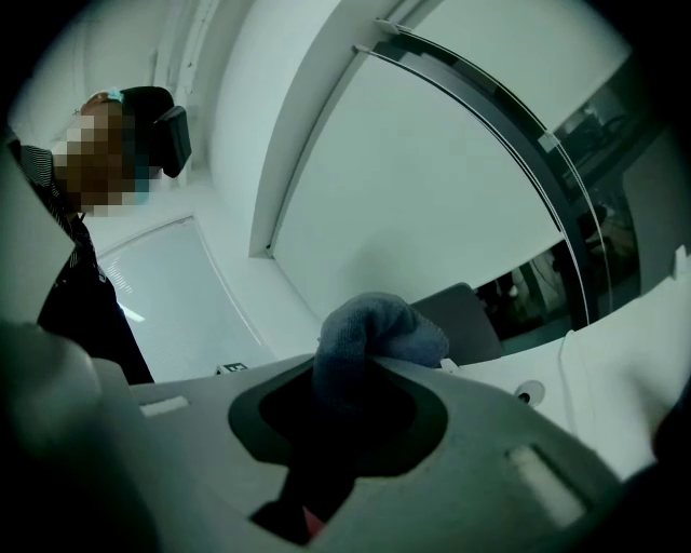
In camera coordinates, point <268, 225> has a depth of 38 inches.
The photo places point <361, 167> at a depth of 19 inches.
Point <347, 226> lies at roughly 25 inches from the camera.
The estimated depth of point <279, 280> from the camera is 46 inches.
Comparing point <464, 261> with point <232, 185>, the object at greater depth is point <232, 185>.
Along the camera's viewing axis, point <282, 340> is 39 inches out.
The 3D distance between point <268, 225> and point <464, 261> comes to 41 inches.
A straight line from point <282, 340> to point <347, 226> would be 33 inches long.
